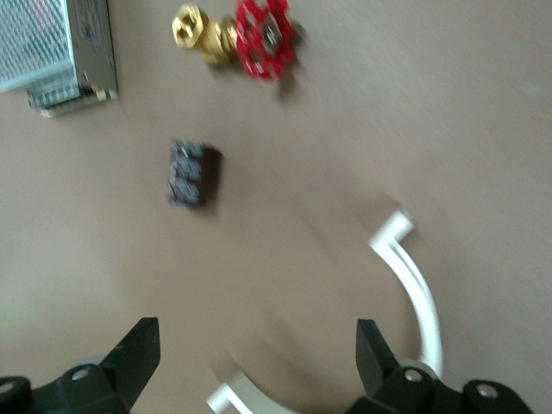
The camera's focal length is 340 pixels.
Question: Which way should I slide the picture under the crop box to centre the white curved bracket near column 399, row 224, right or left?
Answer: left

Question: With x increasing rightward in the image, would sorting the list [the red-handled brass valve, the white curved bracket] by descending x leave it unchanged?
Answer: no

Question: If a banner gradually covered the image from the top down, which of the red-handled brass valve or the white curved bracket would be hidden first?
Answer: the red-handled brass valve

